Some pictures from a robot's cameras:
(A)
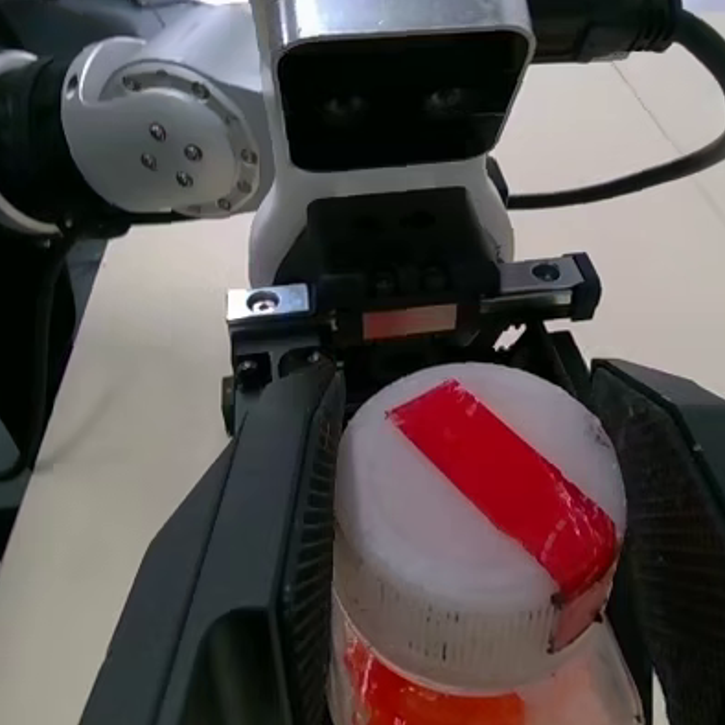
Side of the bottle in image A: right.
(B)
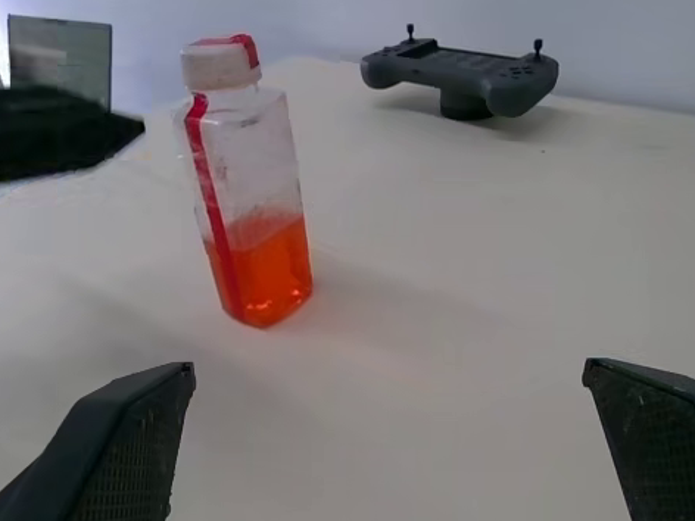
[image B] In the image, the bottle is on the left.
